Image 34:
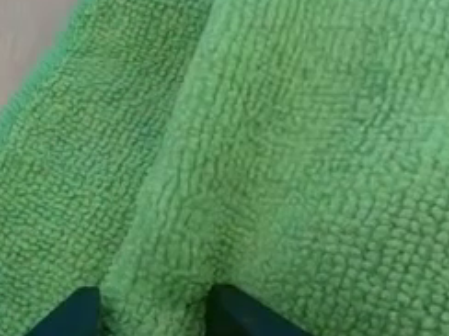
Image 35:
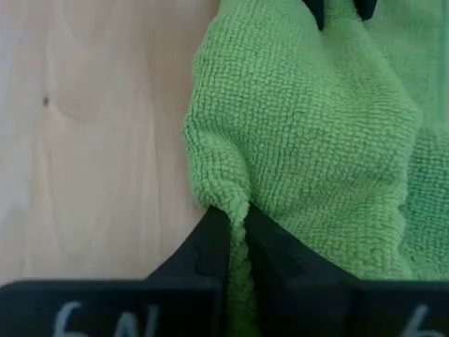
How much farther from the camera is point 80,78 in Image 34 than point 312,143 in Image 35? 2.3 centimetres
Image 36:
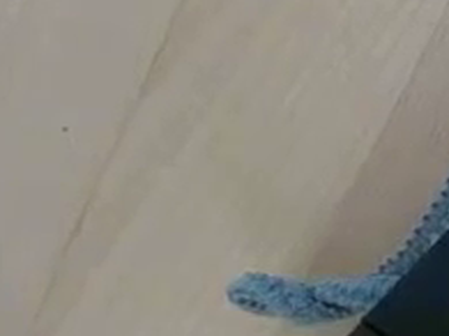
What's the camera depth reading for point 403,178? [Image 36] ~12.0 centimetres
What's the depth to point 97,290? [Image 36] ~15.4 centimetres
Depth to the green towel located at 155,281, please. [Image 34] ~10.1 centimetres
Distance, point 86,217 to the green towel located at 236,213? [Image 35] ~4.8 centimetres
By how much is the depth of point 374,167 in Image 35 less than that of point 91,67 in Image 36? 5.0 centimetres
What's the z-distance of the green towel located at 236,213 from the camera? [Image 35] ~9.3 centimetres
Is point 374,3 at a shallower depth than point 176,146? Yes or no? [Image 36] Yes
